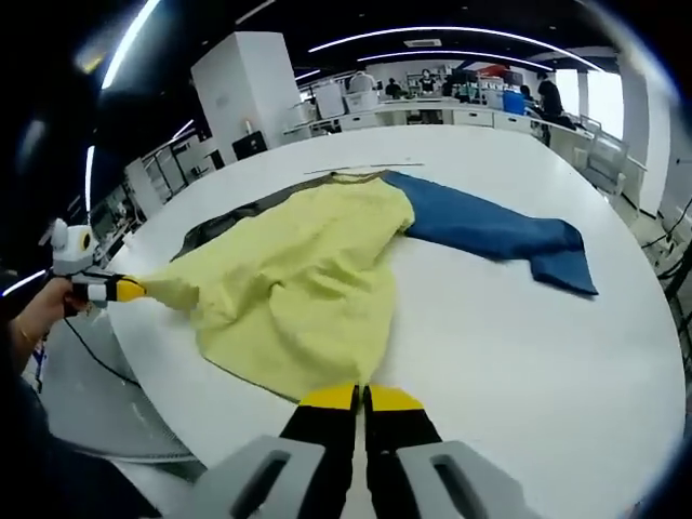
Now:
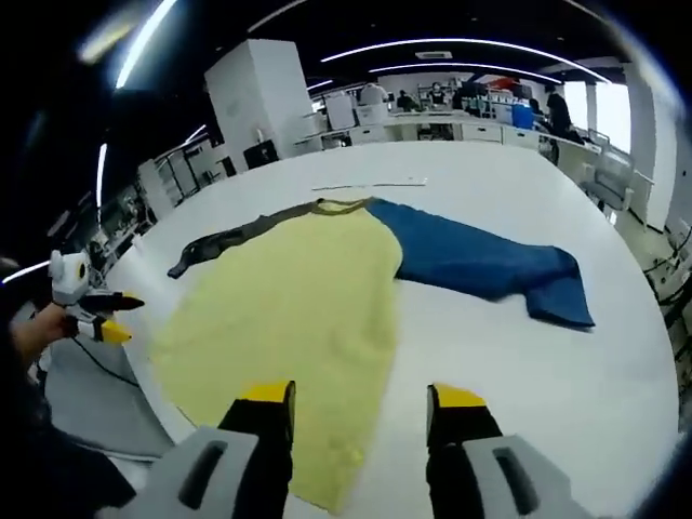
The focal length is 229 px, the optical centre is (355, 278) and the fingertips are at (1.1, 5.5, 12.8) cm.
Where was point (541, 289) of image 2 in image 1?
[546, 256]
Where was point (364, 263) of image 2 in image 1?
[377, 227]
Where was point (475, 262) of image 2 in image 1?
[482, 227]
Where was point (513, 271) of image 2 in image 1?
[517, 238]
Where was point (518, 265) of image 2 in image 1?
[523, 232]
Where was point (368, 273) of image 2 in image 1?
[383, 234]
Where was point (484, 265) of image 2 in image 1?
[491, 231]
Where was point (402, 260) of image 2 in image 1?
[414, 222]
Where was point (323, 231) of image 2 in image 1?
[341, 199]
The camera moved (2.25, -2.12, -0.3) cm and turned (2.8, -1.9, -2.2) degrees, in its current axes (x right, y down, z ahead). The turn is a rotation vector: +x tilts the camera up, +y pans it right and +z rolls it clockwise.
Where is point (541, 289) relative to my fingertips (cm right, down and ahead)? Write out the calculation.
In image 1: (546, 256)
Lens distortion: too large to triangulate
Depth ≈ 18.8 cm
Right of the camera ≈ 20.2 cm
Down from the camera ≈ 1.2 cm
Offset = (right, down, depth) - fingertips = (20.2, 1.2, 18.8) - (1.1, 5.5, 12.8) = (19.1, -4.3, 6.0) cm
Between the fingers? no
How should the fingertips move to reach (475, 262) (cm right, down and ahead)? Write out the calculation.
In image 1: (482, 227)
Lens distortion: too large to triangulate
Depth ≈ 23.0 cm
Right of the camera ≈ 13.3 cm
Down from the camera ≈ -1.8 cm
Offset = (right, down, depth) - fingertips = (13.3, -1.8, 23.0) - (1.1, 5.5, 12.8) = (12.2, -7.3, 10.2) cm
Between the fingers? no
